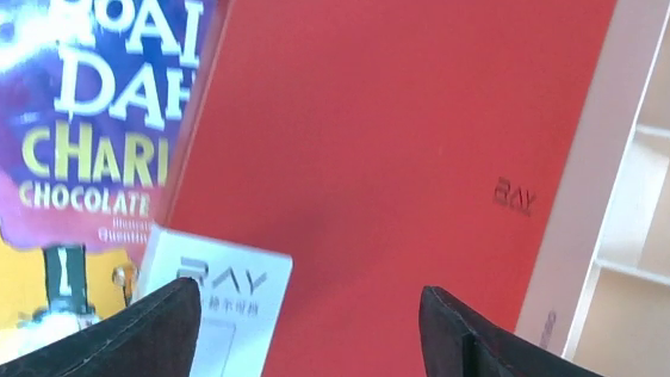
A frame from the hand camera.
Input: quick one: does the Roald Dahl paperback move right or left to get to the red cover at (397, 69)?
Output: right
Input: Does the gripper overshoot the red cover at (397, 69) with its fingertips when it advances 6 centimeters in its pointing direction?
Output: no
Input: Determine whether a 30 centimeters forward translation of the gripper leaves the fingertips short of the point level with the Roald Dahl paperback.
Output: no
